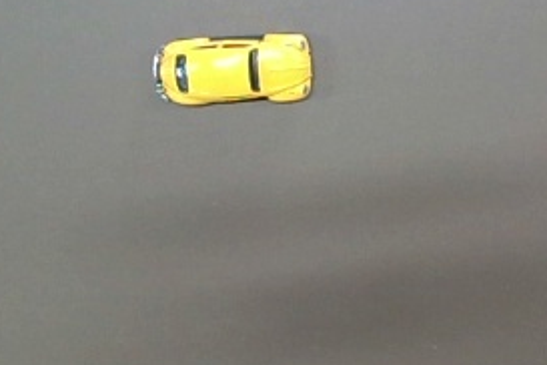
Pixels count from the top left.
Prompt: Is the yellow beetle car's width under 1 inch? Yes or no?
Response: no

